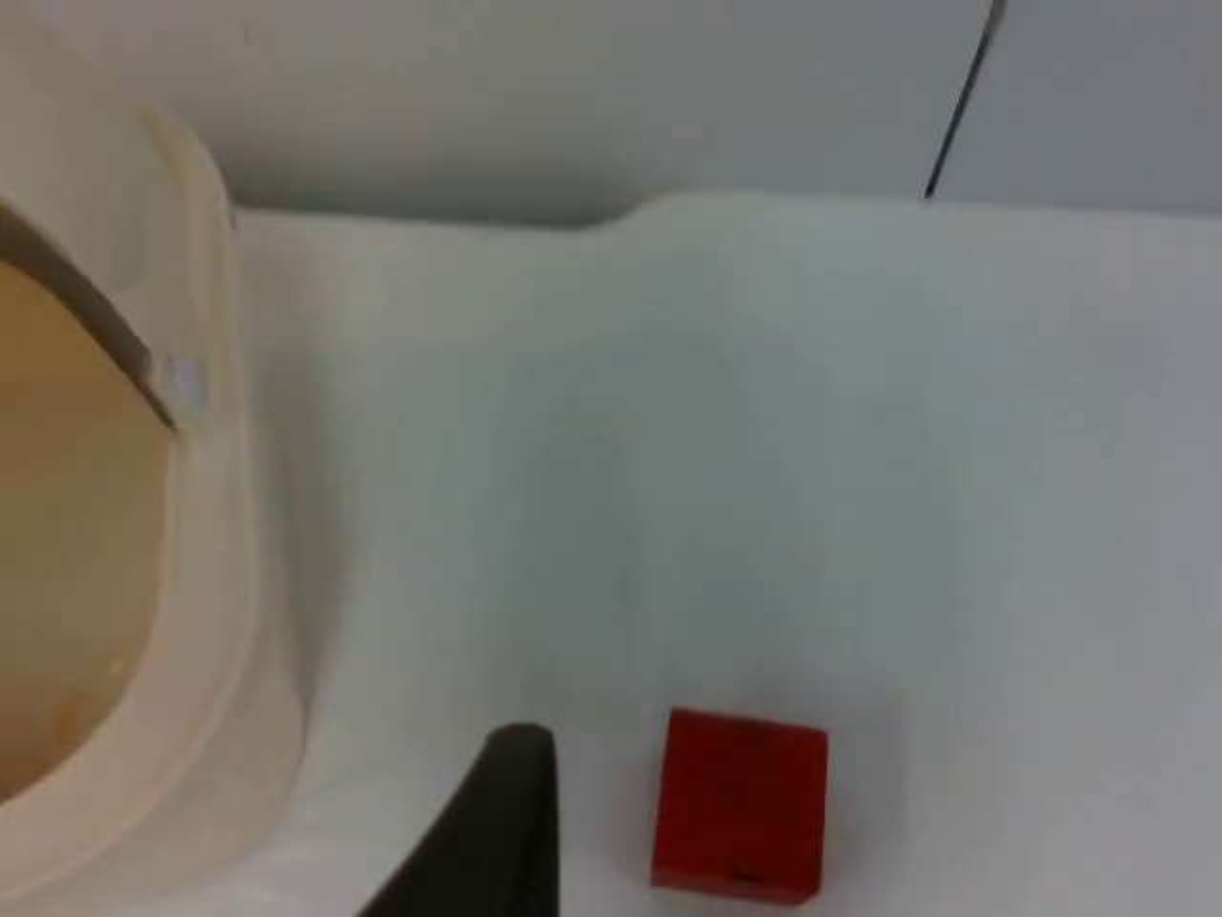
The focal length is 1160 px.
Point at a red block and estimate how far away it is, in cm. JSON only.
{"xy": [745, 782], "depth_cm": 35.5}
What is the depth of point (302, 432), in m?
0.476
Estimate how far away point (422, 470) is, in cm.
46.7
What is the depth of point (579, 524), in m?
0.455
